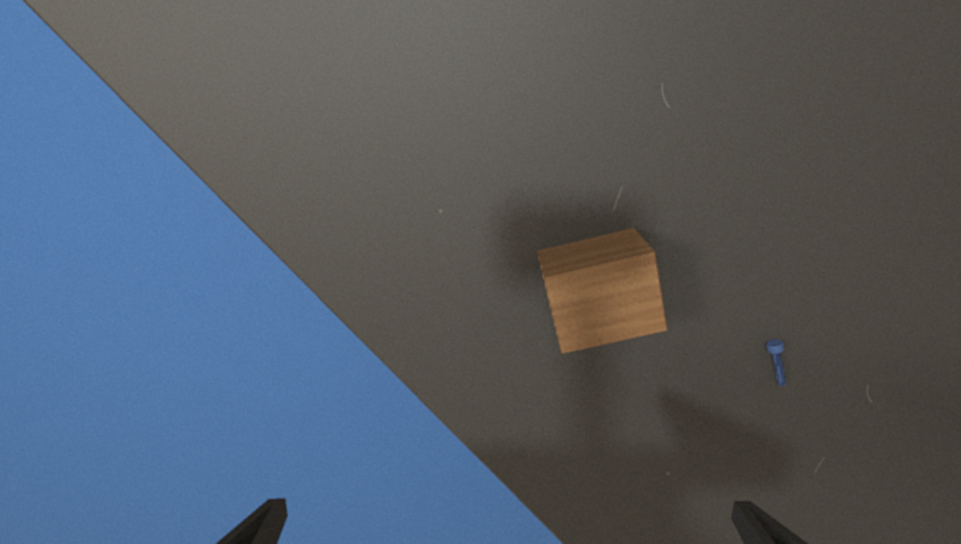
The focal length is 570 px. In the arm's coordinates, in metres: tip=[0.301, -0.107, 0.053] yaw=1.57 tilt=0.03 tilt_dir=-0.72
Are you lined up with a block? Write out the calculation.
Block: at (603, 290)
Spot straight below the gripper: (498, 283)
Gap right in the picture ≈ 0.042 m
Gap up in the picture ≈ 0.012 m
Picture right, in the arm's axes = (cos(yaw), sin(yaw)) = (cos(1.57), sin(1.57)) = (0.001, 1.000)
Picture up, in the arm's axes = (-sin(yaw), cos(yaw)) = (-1.000, 0.001)
Move = gap right × picture right + gap up × picture up = 0.042 × (0.001, 1.000) + 0.012 × (-1.000, 0.001) = (-0.012, 0.042) m
Target = tip + move = (0.301, -0.107) + (-0.012, 0.042) = (0.289, -0.065) m
Distance to move = √((-0.012)² + 0.042²) = 0.044 m
Lined up (within 0.02 m)? 0.044 ≥ 0.02, so no
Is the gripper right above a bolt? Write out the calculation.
Bolt: at (776, 351)
Spot straight below the gripper: (498, 283)
Gap right in the picture ≈ 0.137 m
Gap up in the picture ≈ -0.030 m
Picture right, in the arm's axes = (cos(yaw), sin(yaw)) = (cos(1.57), sin(1.57)) = (0.001, 1.000)
Picture up, in the arm's axes = (-sin(yaw), cos(yaw)) = (-1.000, 0.001)
Move = gap right × picture right + gap up × picture up = 0.137 × (0.001, 1.000) + (-0.030) × (-1.000, 0.001) = (0.030, 0.137) m
Target = tip + move = (0.301, -0.107) + (0.030, 0.137) = (0.331, 0.030) m
Distance to move = √(0.030² + 0.137²) = 0.140 m
Lined up (within 0.02 m)? 0.140 ≥ 0.02, so no
